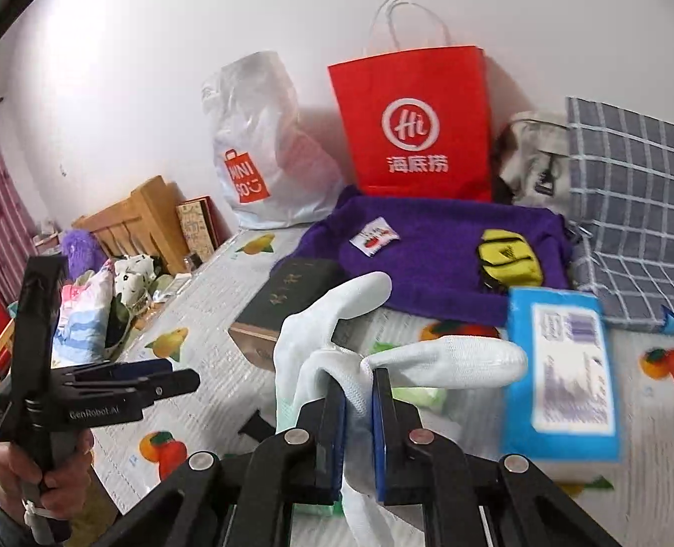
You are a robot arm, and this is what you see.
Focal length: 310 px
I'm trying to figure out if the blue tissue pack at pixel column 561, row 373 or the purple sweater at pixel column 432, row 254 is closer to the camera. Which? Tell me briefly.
the blue tissue pack

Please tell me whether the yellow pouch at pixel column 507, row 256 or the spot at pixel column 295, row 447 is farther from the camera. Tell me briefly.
The yellow pouch at pixel column 507, row 256, I'd say.

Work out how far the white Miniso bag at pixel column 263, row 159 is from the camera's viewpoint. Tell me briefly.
It's 46.4 cm away.

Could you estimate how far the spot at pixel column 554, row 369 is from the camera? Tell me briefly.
Maybe 17.0 cm.

